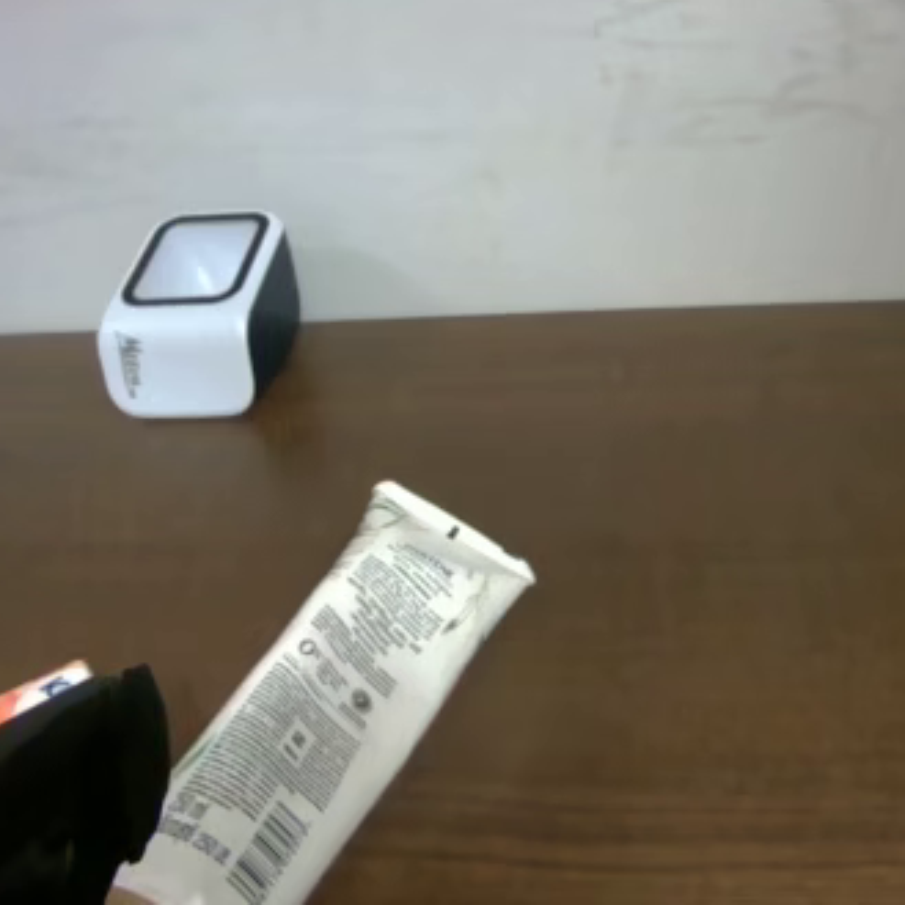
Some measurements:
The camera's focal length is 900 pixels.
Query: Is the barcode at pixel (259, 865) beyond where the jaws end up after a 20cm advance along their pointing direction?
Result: Nope
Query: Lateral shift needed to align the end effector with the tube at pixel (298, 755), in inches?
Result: 3.3in to the left
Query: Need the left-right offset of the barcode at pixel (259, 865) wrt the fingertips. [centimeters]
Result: 8.7cm to the left
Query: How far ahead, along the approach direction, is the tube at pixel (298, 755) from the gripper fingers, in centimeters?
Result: Approximately 12.1cm
